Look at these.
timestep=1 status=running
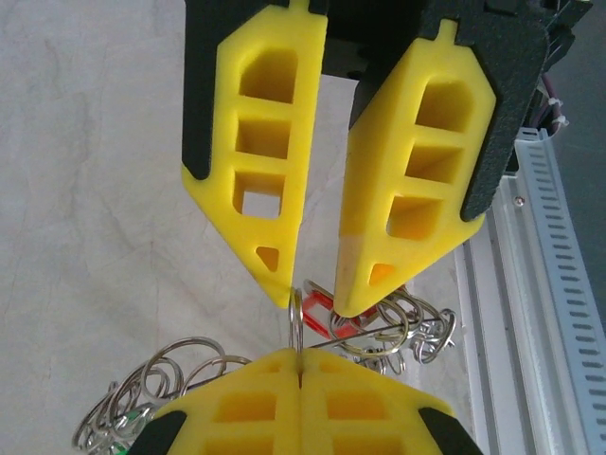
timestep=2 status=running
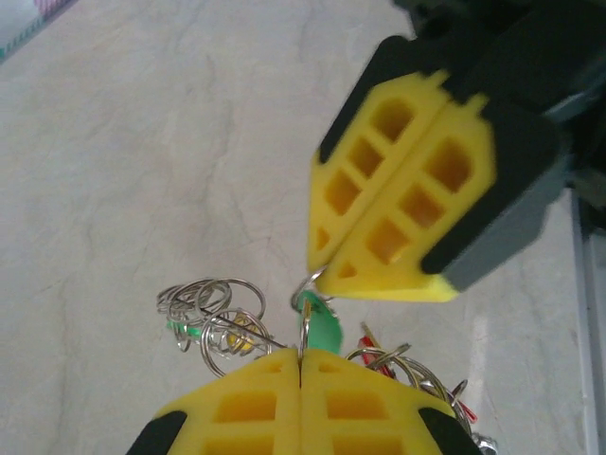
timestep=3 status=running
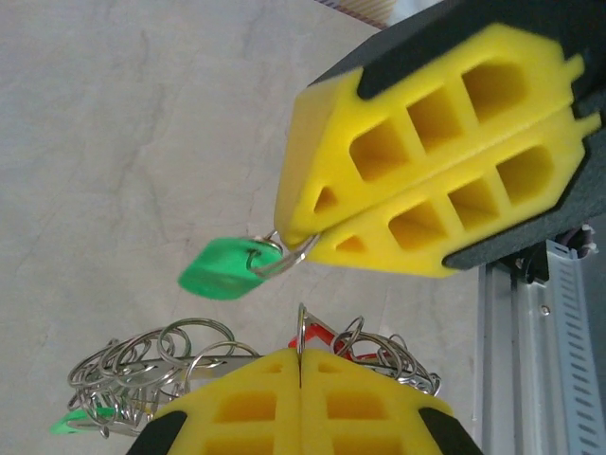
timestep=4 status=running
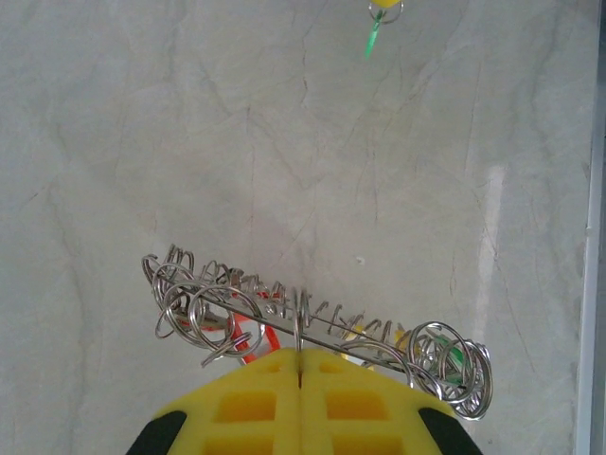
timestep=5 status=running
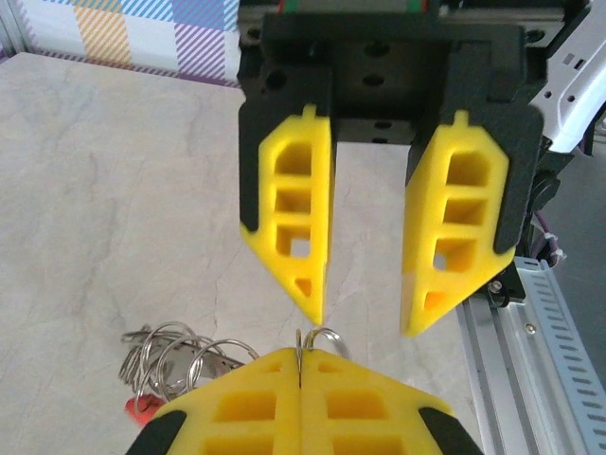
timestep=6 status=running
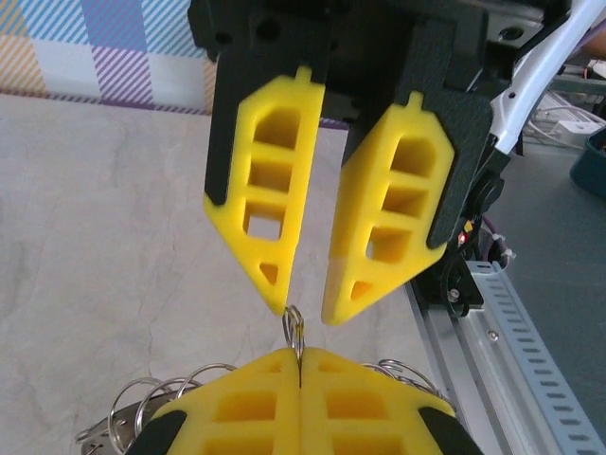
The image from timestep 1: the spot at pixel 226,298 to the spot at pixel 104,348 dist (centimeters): 10.3
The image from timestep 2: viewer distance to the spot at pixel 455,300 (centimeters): 32.5
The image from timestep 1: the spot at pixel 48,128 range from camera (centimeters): 37.9
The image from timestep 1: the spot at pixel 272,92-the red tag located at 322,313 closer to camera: spot at pixel 272,92
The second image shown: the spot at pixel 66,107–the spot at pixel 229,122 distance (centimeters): 20.0
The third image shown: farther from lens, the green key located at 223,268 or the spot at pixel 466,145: green key located at 223,268
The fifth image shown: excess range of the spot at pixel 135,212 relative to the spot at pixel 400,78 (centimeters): 31.3
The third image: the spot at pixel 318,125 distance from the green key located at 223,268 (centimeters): 4.5
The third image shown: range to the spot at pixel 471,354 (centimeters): 33.8
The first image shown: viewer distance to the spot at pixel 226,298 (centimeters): 31.8
